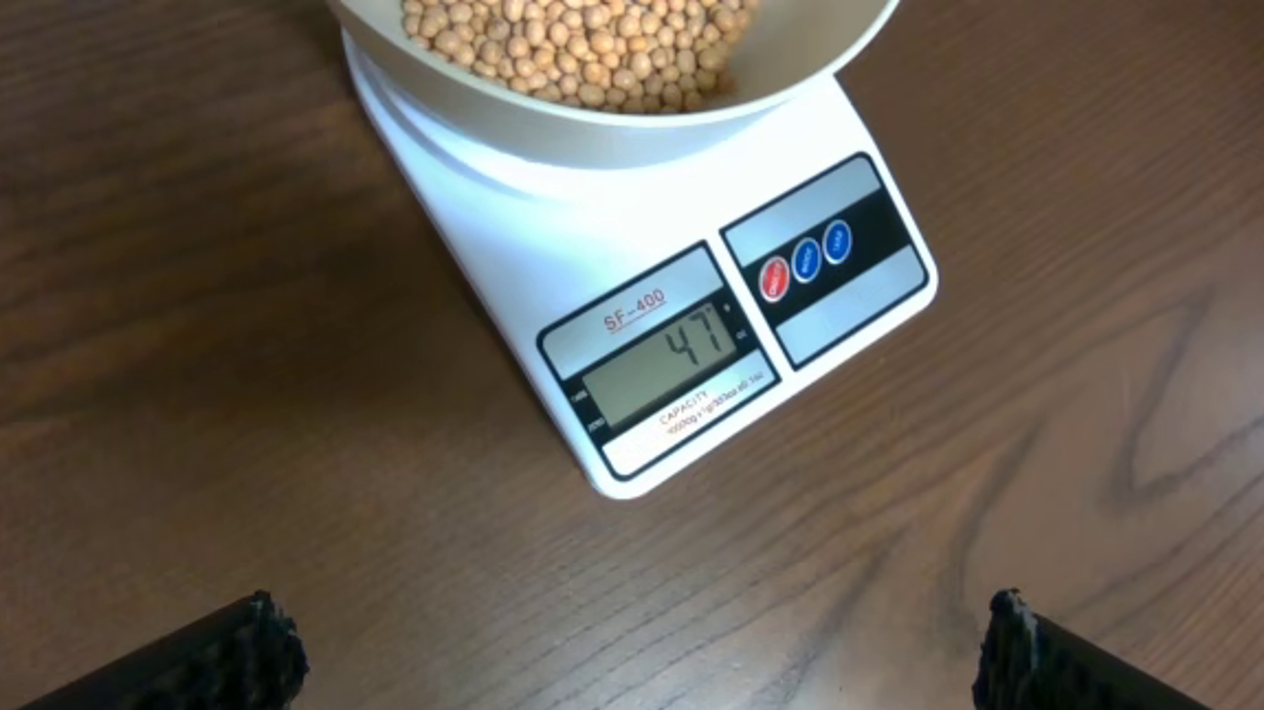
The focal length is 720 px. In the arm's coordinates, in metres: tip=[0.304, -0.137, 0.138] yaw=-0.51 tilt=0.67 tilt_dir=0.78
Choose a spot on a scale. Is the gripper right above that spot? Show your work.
Scale: at (691, 278)
Where the gripper would land: (545, 577)
Offset right in the picture ≈ 0.044 m
Offset up in the picture ≈ 0.098 m
Picture right, in the arm's axes = (cos(yaw), sin(yaw)) = (cos(-0.51), sin(-0.51)) = (0.873, -0.488)
Picture up, in the arm's axes = (-sin(yaw), cos(yaw)) = (0.488, 0.873)
Move = offset right × picture right + offset up × picture up = 0.044 × (0.873, -0.488) + 0.098 × (0.488, 0.873) = (0.086, 0.064) m
Goal = tip + move = (0.304, -0.137) + (0.086, 0.064) = (0.390, -0.073) m
Distance to move = √(0.086² + 0.064²) = 0.107 m
Lined up (within 0.02 m)? 0.107 ≥ 0.02, so no
